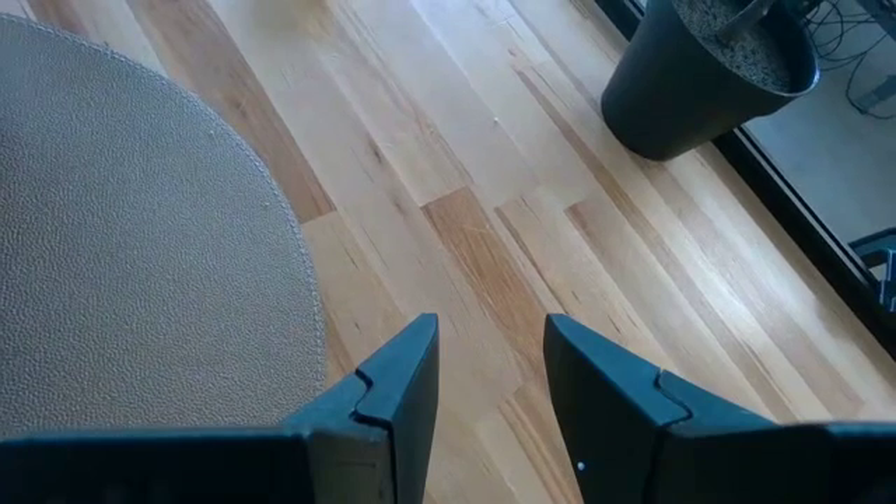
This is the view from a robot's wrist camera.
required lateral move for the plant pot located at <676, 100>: Right
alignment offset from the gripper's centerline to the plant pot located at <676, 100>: Right 136 millimetres; up 46 millimetres
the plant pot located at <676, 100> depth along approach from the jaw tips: 220 millimetres
